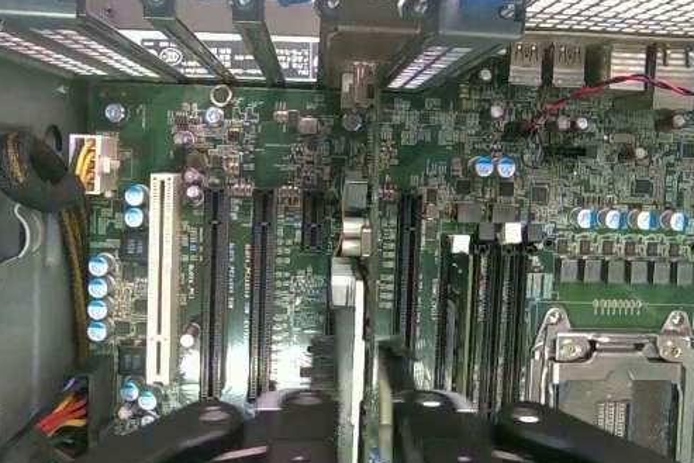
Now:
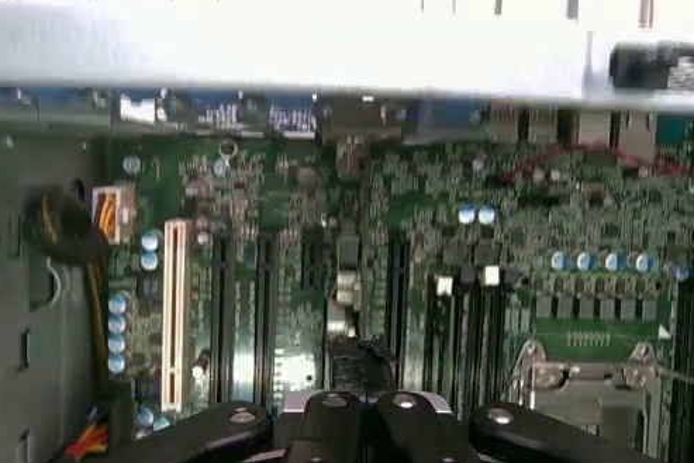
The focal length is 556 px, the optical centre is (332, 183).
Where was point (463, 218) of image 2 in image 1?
[481, 171]
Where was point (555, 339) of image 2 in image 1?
[581, 307]
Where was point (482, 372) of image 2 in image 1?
[501, 342]
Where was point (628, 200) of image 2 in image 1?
[661, 154]
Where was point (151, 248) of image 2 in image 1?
[135, 204]
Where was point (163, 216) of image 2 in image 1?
[150, 168]
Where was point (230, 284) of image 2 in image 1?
[223, 245]
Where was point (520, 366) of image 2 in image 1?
[542, 336]
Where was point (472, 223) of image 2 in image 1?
[490, 176]
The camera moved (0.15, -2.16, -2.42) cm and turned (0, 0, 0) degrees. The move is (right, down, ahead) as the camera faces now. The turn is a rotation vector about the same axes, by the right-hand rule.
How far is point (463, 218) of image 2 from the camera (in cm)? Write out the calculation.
Same point in image 1: (481, 171)
Lens distortion: small
With the camera's turn undone = (481, 171) rotated by (0, 0, 0) degrees = (481, 171)
Shift in y = 171 - 218 = -47 px
Pixels from centre = 171 - 183 = -12 px
Depth = (focal length · move down - pixels from centre · move ahead) / shift = (556 · (-2.16) - (-12) · (-2.42)) / (-47) = (-1200.96 - 29.04) / (-47) = -1230 / (-47) = 26.2 cm
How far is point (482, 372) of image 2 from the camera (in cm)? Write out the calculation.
Same point in image 1: (501, 342)
Lens distortion: small
With the camera's turn undone = (501, 342) rotated by (0, 0, 0) degrees = (501, 342)
Shift in y = 342 - 372 = -30 px
Pixels from centre = 342 - 183 = 159 px
Depth = (focal length · move down - pixels from centre · move ahead) / shift = (556 · (-2.16) - 159 · (-2.42)) / (-30) = (-1200.96 - (-384.78)) / (-30) = -816.18 / (-30) = 27.2 cm
